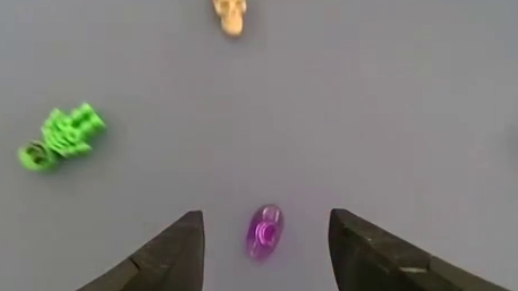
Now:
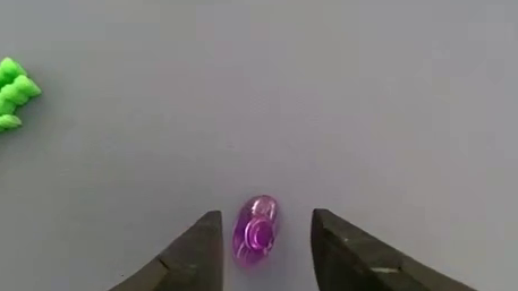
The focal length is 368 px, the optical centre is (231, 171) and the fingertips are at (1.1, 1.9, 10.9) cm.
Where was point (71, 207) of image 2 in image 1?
[129, 212]
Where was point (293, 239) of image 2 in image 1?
[294, 239]
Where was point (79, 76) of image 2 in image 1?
[135, 115]
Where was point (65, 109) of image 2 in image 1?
[125, 140]
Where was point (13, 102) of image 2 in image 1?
[88, 134]
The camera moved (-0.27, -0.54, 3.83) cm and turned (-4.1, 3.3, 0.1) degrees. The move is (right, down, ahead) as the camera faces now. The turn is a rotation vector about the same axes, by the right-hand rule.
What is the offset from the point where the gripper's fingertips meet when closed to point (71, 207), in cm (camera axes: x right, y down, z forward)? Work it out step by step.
In image 1: (129, 212)
Lens distortion: small
Corrected for the turn = (129, 212) rotated by (4.1, -3.3, -0.1) degrees = (106, 186)
Shift in x = 106 − 71 = 35 px
Pixels from centre = 106 − 231 = -125 px
Depth = (focal length × move right − pixels from centre × move ahead) / shift = (368 × (-0.27) − (-125) × 3.83) / 35 = (-99.36 − (-478.75)) / 35 = 379.39 / 35 = 10.8 cm
Right of the camera = (x − centre x) × depth / focal length = (71 − 231) × 10.8 / 368 = -4.7 cm
Down from the camera = (y − centre y) × depth / focal length = (207 − 171) × 10.8 / 368 = 1.1 cm
Offset = (right, down, depth) − fingertips = (-4.7, 1.1, 10.8) − (1.1, 1.9, 10.9) = (-5.8, -0.8, -0.1) cm
Between the fingers? no
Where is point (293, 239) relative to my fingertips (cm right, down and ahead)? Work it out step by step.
In image 1: (294, 239)
Lens distortion: small
Corrected for the turn = (294, 239) rotated by (4.1, -3.3, -0.1) degrees = (272, 212)
Shift in y = 212 − 239 = -27 px
Pixels from centre = 212 − 171 = 41 px
Depth = (focal length × move down − pixels from centre × move ahead) / shift = (368 × (-0.54) − 41 × 3.83) / (-27) = (-198.72 − 157.03) / (-27) = -355.75 / (-27) = 13.2 cm
Right of the camera = (x − centre x) × depth / focal length = (293 − 231) × 13.2 / 368 = 2.2 cm
Down from the camera = (y − centre y) × depth / focal length = (239 − 171) × 13.2 / 368 = 2.4 cm
Offset = (right, down, depth) − fingertips = (2.2, 2.4, 13.2) − (1.1, 1.9, 10.9) = (1.1, 0.5, 2.3) cm
Between the fingers? no
